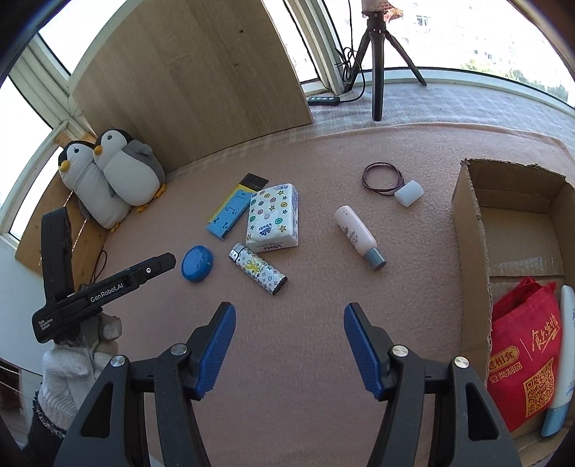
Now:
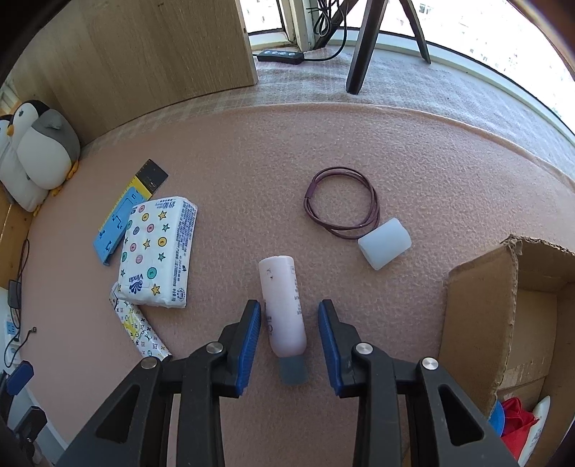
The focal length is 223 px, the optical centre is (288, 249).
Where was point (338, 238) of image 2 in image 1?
[384, 196]
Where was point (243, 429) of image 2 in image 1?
[341, 322]
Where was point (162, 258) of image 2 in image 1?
[285, 212]
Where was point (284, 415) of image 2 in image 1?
[370, 302]
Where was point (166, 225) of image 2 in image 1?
[285, 197]
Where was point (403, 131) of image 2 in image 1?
[411, 137]
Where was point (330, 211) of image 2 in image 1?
[376, 184]
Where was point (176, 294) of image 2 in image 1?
[294, 233]
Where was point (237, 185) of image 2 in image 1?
[320, 179]
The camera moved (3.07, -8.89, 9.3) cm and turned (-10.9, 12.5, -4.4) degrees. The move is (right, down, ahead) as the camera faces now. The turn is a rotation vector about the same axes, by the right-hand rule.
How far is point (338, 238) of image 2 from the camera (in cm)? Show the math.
Same point in image 1: (384, 196)
Lens distortion: too large to triangulate
Depth ≈ 13.8 cm
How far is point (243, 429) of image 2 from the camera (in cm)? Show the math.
Same point in image 1: (341, 322)
Lens distortion: too large to triangulate
Depth ≈ 10.9 cm
